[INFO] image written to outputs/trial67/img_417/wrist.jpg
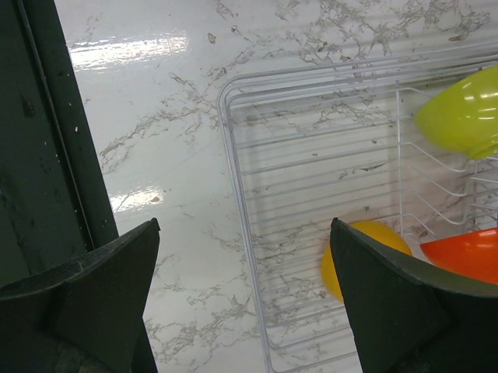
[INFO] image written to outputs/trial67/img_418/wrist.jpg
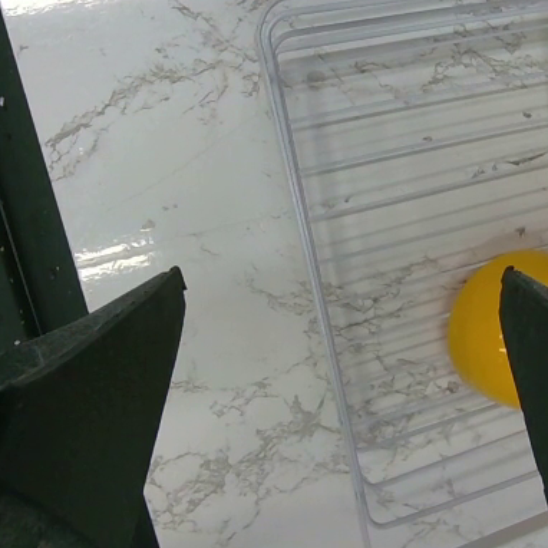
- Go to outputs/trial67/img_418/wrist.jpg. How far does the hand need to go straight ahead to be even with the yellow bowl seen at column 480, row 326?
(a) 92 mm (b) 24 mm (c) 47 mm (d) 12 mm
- (a)
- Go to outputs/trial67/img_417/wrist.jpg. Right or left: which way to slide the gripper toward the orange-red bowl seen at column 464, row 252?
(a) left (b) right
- (b)
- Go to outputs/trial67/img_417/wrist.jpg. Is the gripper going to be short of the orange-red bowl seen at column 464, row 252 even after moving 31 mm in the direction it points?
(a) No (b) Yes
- (b)
